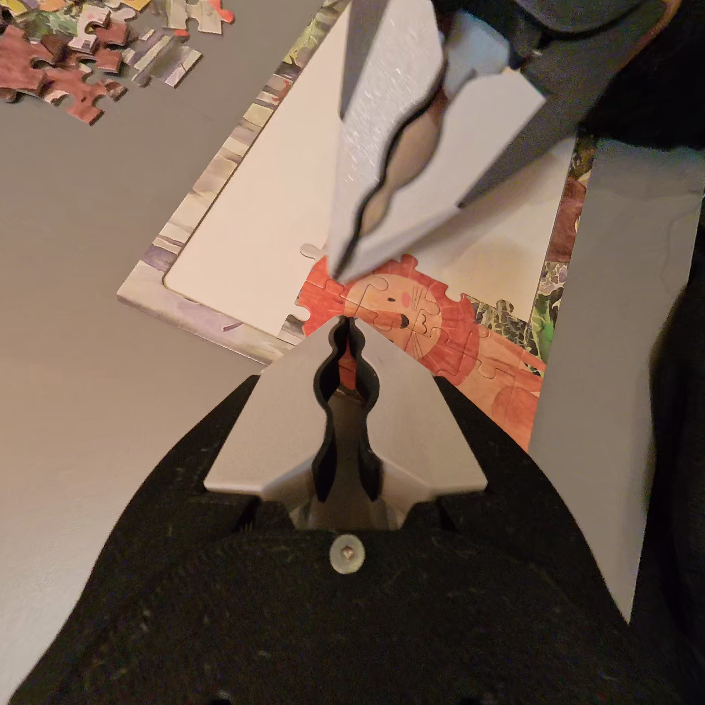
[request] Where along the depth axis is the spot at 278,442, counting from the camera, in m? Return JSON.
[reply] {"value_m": 0.075}
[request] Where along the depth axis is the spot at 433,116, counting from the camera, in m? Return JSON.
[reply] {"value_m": 0.192}
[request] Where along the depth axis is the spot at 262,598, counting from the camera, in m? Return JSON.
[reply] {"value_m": 0.045}
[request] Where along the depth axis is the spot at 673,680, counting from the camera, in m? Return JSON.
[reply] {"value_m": 0.133}
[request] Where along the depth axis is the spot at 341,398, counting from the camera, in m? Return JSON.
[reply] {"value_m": 0.146}
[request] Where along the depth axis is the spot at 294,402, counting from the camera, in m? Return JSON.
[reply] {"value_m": 0.088}
